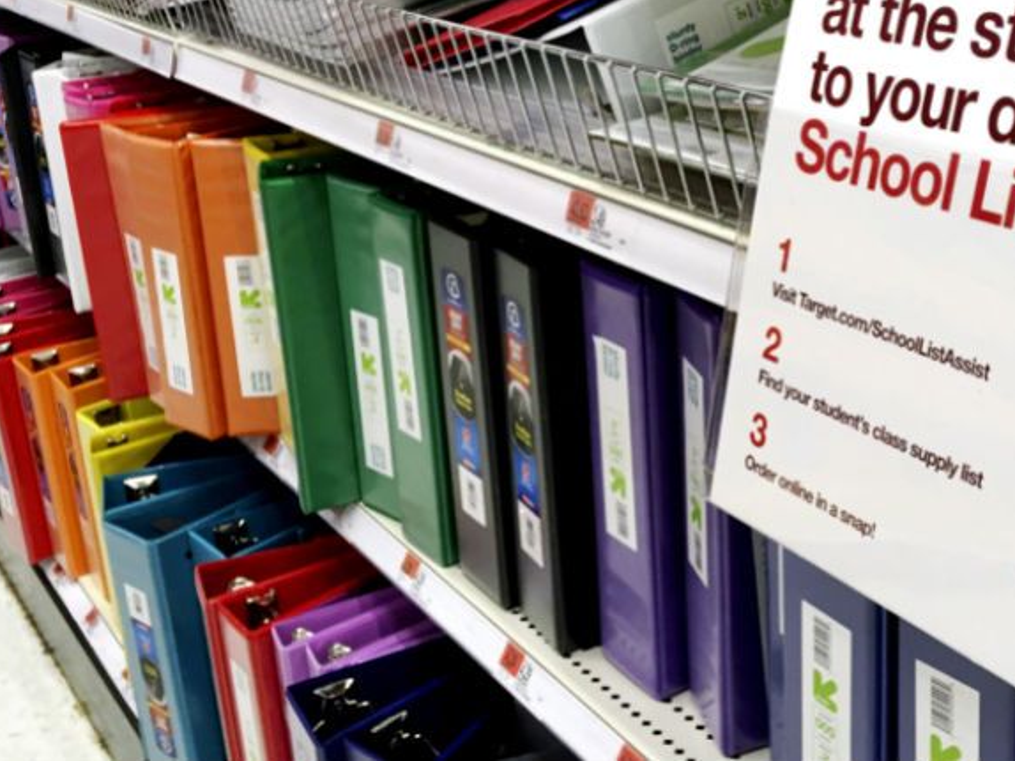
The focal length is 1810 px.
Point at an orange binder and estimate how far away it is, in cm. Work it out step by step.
Location: (172, 264)
Endpoints: (154, 126), (190, 430)
Size in the image = √((190 − 154)² + (430 − 126)²) = 306 px
Actual size ≈ 28.7 cm
Distance = focal length × actual size ÷ size in the image = 1810 × 28.7 ÷ 306 = 169.8 cm
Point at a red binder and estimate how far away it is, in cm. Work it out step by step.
Location: (13, 420)
Endpoints: (18, 322), (29, 561)
Size in the image = √((29 − 18)² + (561 − 322)²) = 239 px
Actual size ≈ 30.5 cm
Distance = focal length × actual size ÷ size in the image = 1810 × 30.5 ÷ 239 = 231.0 cm
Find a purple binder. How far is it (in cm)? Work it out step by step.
Location: (715, 558)
Endpoints: (686, 296), (736, 756)
Size in the image = √((736 − 686)² + (756 − 296)²) = 463 px
Actual size ≈ 31.0 cm
Distance = focal length × actual size ÷ size in the image = 1810 × 31.0 ÷ 463 = 121.2 cm
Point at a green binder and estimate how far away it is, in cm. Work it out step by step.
Location: (414, 379)
Endpoints: (393, 199), (439, 563)
Size in the image = √((439 − 393)² + (563 − 199)²) = 367 px
Actual size ≈ 29.5 cm
Distance = focal length × actual size ÷ size in the image = 1810 × 29.5 ÷ 367 = 145.5 cm
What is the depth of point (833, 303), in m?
0.921
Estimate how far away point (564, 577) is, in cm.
134.4
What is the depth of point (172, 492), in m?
1.903
